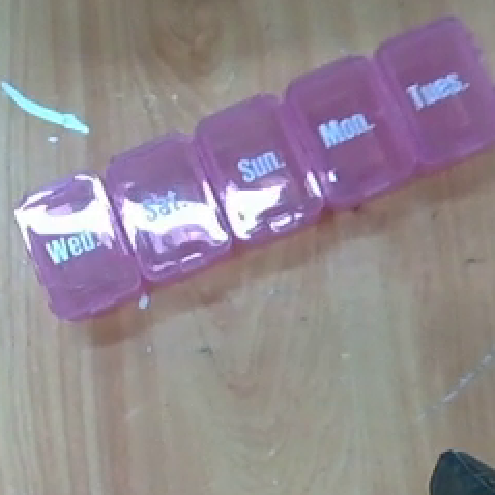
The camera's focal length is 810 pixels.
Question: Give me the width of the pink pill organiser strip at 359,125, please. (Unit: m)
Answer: 0.040

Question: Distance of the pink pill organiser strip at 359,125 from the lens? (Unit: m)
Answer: 0.235

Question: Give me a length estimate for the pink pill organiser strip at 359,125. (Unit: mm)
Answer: 142

